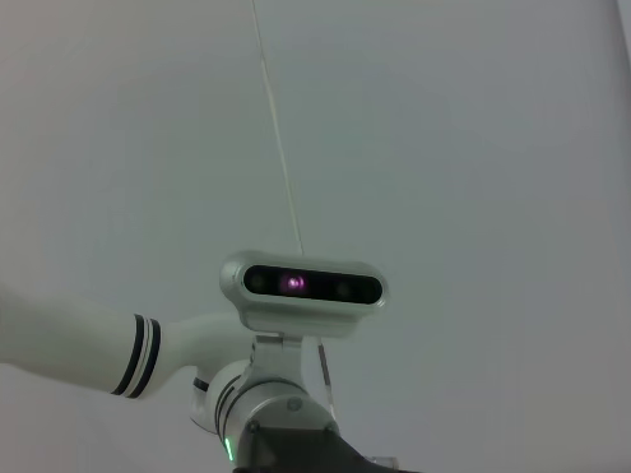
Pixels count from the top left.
Estimate depth: point (217, 65). Answer: Seen from the camera, point (217, 65) lies at a depth of 31.2 inches.
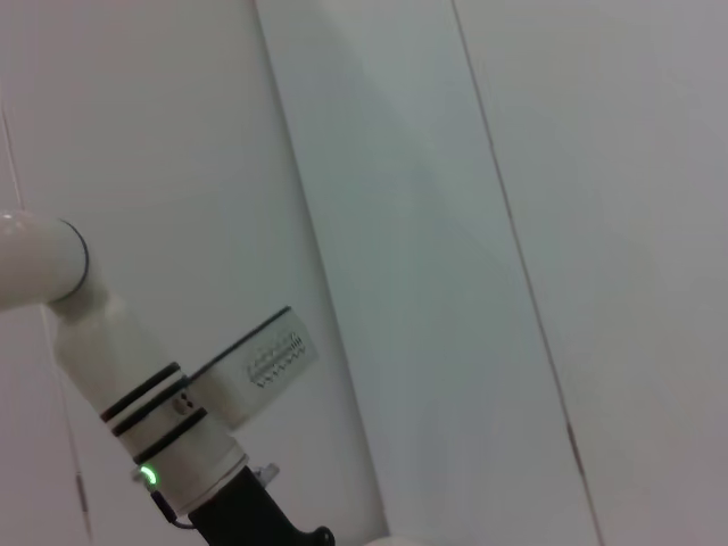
Estimate depth: point (333, 414). Answer: Seen from the camera, point (333, 414) lies at a depth of 40.8 inches.
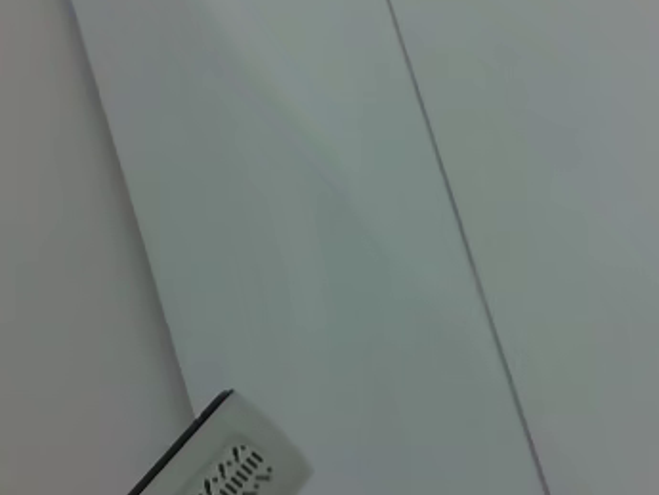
Estimate depth: point (375, 331). Answer: Seen from the camera, point (375, 331) lies at a depth of 33.0 inches.
